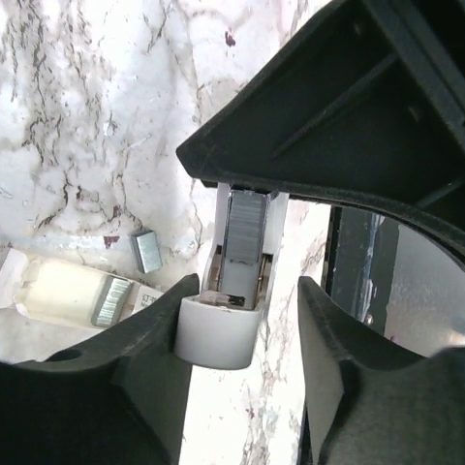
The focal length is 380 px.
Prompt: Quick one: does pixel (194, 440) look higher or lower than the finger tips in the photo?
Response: In the photo, pixel (194, 440) appears lower than the finger tips.

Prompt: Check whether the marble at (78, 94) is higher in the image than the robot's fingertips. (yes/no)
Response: Yes.

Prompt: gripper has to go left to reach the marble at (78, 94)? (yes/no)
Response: yes

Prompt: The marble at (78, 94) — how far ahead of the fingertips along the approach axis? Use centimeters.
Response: Still 9.9 centimeters.

